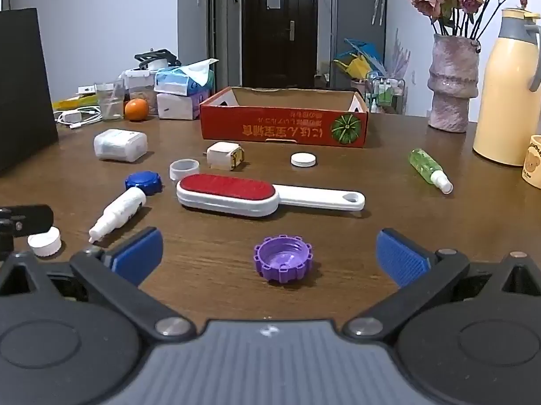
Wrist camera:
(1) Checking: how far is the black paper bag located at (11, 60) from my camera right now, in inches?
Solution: 19.9
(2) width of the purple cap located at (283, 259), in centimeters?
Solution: 5.3
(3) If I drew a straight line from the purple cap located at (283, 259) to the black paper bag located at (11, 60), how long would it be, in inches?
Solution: 26.0
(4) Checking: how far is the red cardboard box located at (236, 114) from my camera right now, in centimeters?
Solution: 62.6
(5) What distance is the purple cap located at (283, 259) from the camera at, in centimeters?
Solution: 29.6
